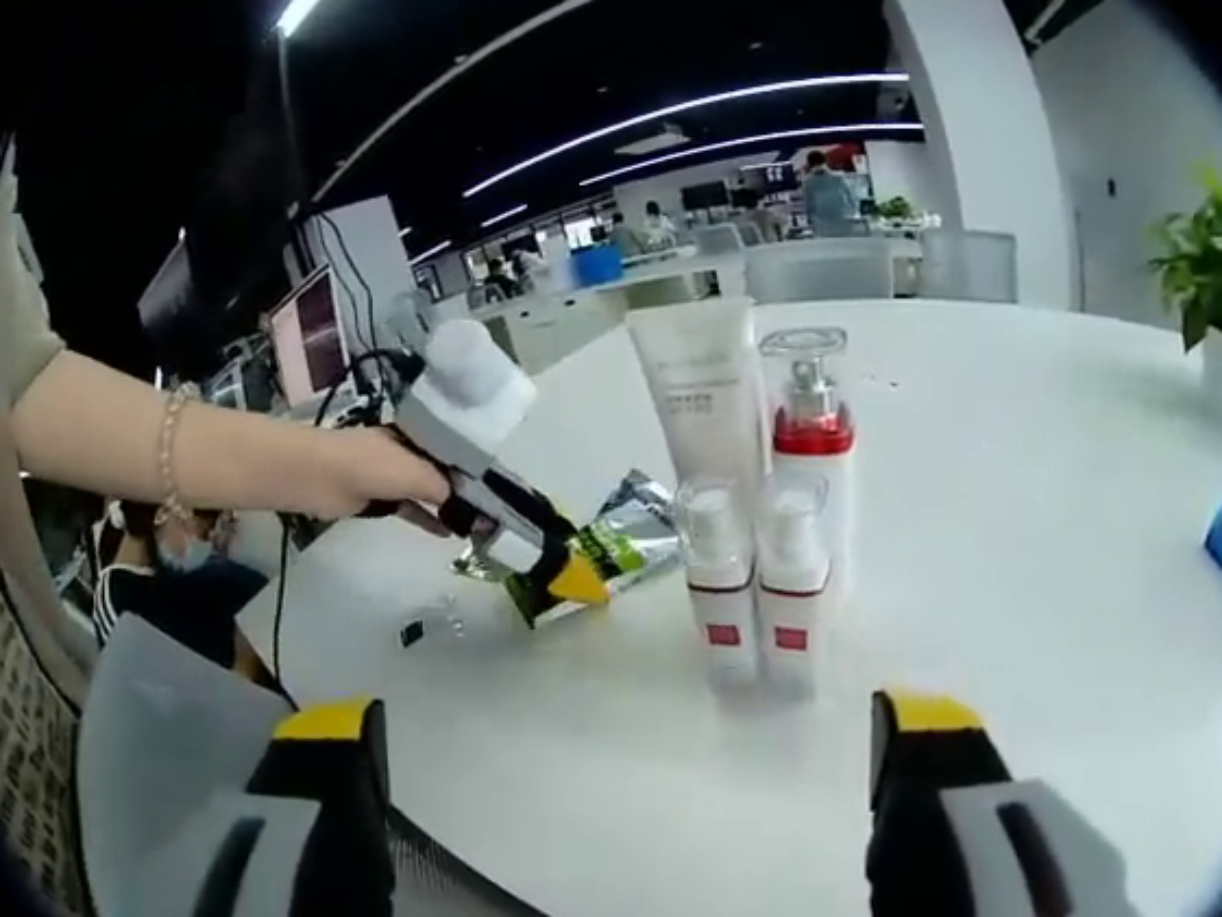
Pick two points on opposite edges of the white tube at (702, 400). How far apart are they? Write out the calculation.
Real span ≈ 4.9 cm
Edge pixels: (659, 407), (761, 392)
Span in pixels = √((761 - 659)² + (407 - 392)²) = 103 px
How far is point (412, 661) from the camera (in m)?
0.311
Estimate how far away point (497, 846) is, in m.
0.176
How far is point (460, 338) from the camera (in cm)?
20.9
